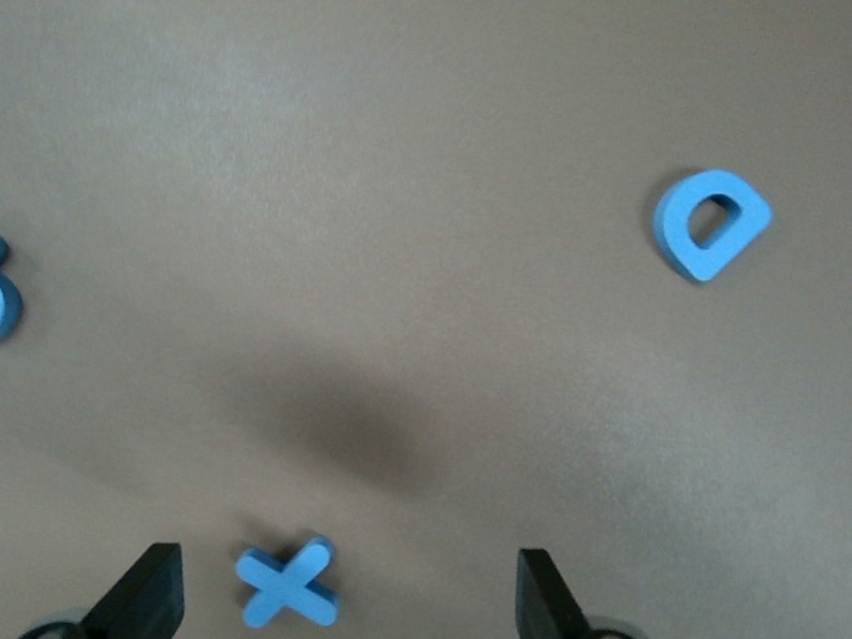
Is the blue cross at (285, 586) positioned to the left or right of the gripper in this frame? left
